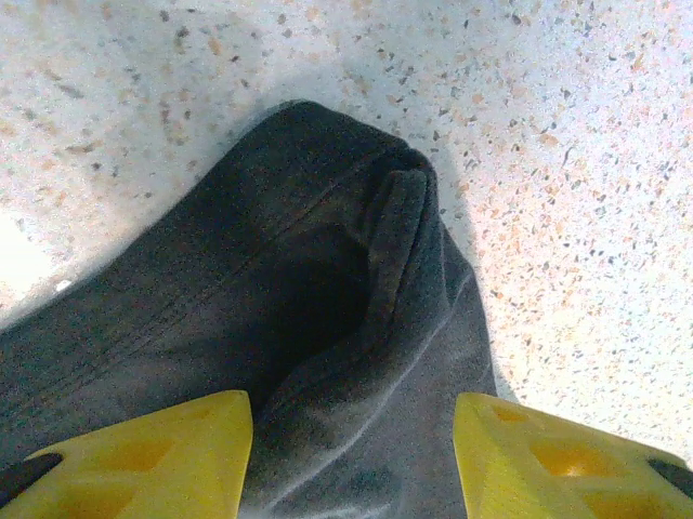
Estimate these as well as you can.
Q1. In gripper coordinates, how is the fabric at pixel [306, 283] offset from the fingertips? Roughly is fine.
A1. 0.01 m left, then 0.01 m up, then 0.04 m forward.

